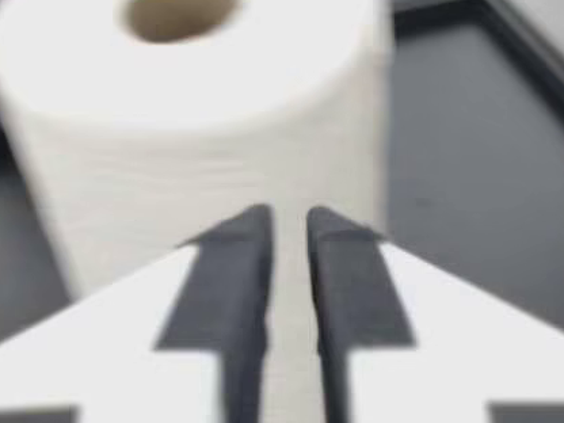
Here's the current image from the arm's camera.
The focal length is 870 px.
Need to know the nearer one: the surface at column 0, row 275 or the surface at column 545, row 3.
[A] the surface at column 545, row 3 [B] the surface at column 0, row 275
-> B
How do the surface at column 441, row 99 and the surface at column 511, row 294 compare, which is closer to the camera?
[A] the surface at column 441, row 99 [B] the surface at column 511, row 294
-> B
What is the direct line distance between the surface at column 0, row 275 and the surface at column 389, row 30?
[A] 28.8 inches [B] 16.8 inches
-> B
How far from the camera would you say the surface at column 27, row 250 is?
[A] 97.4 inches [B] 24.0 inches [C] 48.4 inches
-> B
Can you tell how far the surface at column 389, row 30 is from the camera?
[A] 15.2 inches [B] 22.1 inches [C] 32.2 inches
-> C
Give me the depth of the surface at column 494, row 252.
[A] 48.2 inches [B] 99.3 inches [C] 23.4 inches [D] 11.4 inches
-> C
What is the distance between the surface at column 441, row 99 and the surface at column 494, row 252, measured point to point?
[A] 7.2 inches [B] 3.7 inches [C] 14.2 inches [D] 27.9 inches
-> A
